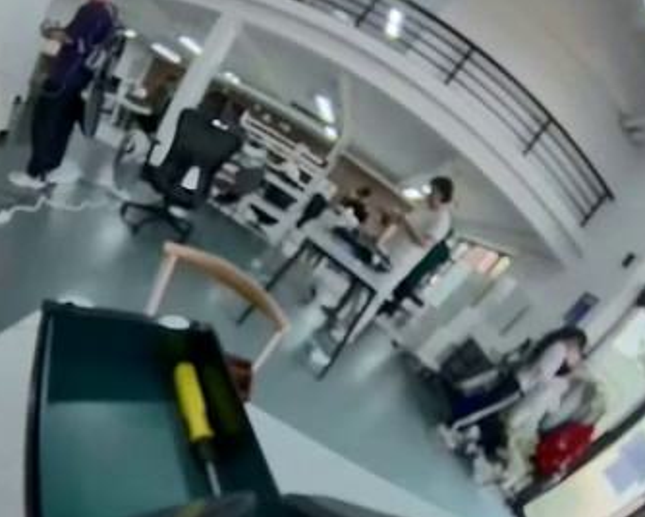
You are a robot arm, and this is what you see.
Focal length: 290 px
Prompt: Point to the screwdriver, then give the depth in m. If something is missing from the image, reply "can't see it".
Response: (194, 406), 0.21 metres

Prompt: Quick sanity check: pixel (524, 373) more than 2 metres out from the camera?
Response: yes

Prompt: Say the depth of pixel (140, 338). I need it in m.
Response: Around 0.20 metres.

